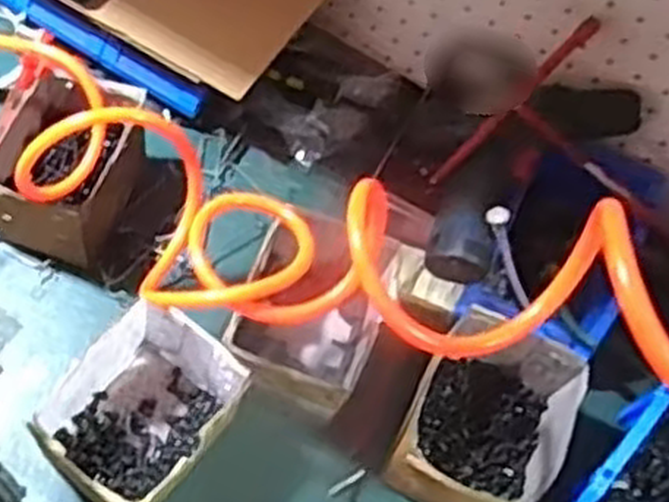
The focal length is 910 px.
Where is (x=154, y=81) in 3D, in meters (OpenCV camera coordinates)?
(-0.178, -0.167, 0.881)

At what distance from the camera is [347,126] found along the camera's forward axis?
92.0 centimetres

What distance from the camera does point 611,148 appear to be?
0.87 metres

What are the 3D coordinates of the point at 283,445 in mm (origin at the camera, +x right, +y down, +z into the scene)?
(-45, 164, 767)

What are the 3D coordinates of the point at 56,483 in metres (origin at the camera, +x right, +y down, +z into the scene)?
(-0.230, 0.194, 0.722)

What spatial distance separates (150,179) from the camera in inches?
33.60

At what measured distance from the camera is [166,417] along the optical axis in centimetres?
76.0

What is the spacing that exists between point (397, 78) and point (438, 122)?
0.09 m

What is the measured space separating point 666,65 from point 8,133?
1.770ft

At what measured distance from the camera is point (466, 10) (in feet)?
2.79

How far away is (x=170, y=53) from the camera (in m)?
0.83

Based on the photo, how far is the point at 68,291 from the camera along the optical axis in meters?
0.80

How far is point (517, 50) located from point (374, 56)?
0.504 ft

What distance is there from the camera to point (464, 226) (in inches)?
30.61

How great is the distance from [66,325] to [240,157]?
236 millimetres

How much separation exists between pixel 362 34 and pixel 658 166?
29.6 cm

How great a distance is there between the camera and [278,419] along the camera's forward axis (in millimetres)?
774

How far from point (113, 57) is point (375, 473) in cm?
46.6
